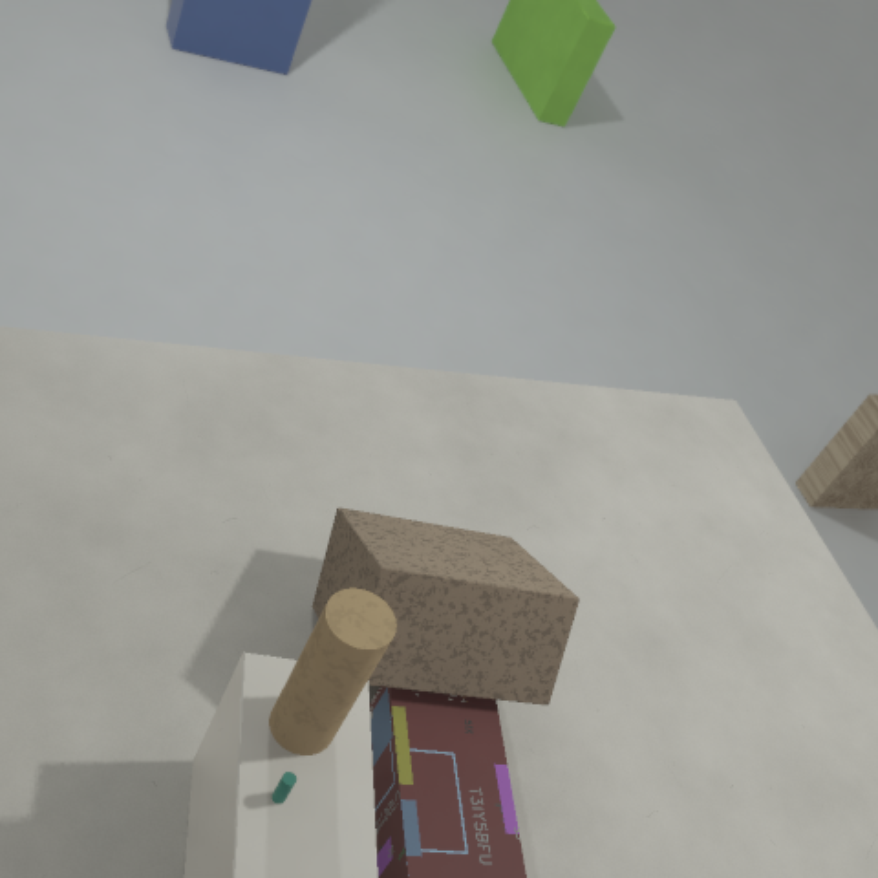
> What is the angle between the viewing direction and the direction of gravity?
roughly 51°
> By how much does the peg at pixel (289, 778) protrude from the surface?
roughly 1.1 cm
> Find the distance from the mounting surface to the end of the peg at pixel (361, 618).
roughly 5.6 cm
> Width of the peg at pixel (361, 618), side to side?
roughly 2.1 cm
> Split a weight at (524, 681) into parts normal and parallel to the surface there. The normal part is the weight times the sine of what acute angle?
roughly 32°
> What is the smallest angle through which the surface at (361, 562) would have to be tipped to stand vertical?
roughly 0°
